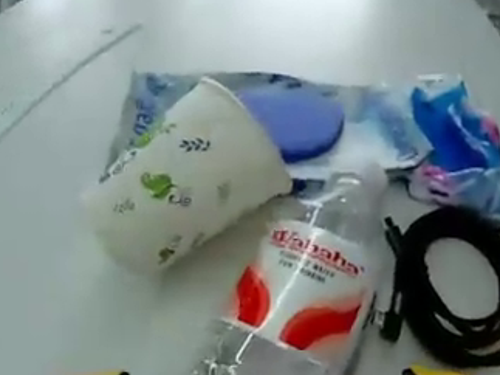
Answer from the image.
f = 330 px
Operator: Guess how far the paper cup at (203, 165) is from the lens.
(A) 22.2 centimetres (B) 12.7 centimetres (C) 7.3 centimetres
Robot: B
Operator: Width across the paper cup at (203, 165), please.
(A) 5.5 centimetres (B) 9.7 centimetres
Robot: A
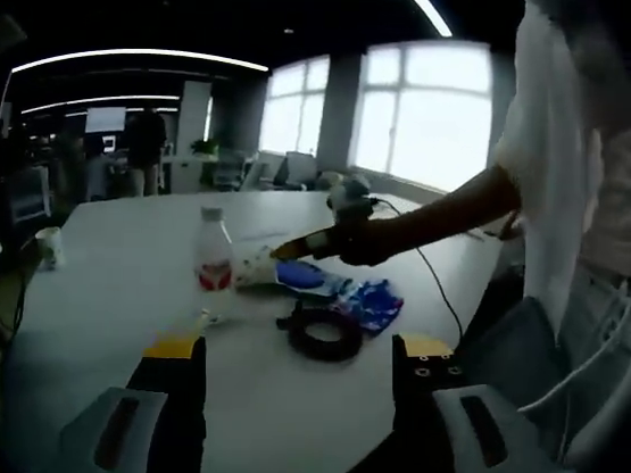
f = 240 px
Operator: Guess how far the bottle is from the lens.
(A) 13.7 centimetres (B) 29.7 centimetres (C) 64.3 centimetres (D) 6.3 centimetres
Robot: B
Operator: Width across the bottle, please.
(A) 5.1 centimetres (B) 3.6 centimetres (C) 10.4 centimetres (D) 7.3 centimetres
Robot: A
